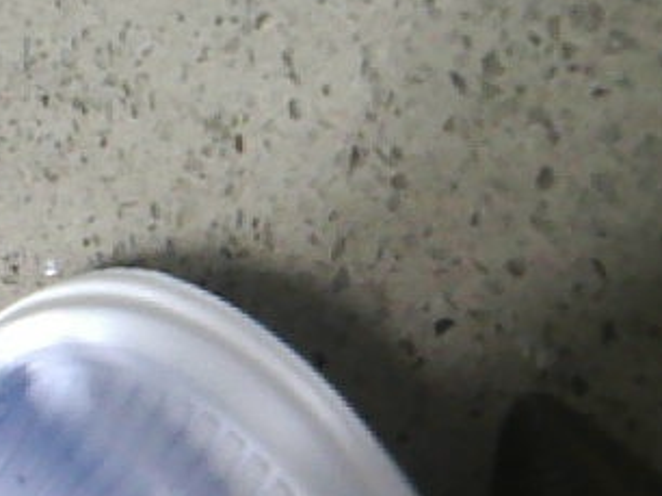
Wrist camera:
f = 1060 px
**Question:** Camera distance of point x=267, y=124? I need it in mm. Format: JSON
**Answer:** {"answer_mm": 157}

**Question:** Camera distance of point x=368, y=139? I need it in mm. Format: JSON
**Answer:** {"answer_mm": 148}

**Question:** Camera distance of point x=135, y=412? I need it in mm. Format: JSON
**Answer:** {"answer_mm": 142}

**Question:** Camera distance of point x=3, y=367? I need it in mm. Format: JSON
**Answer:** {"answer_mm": 149}

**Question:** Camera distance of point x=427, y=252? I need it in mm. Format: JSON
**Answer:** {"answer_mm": 143}

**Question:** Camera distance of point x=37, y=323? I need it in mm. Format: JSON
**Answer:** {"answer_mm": 146}

